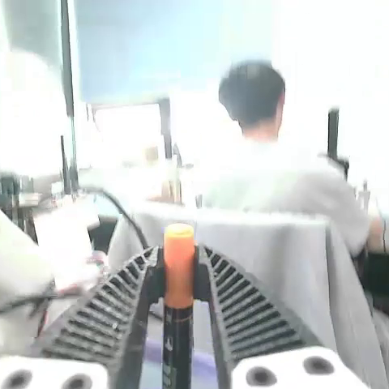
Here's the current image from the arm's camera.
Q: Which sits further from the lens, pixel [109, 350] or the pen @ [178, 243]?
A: the pen @ [178, 243]
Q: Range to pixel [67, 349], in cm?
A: 8.1 cm
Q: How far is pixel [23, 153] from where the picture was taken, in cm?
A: 267.7 cm
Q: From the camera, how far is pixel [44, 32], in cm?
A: 274.3 cm
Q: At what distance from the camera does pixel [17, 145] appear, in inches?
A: 104.6 in
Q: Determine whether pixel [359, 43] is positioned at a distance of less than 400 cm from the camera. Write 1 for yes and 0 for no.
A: 1
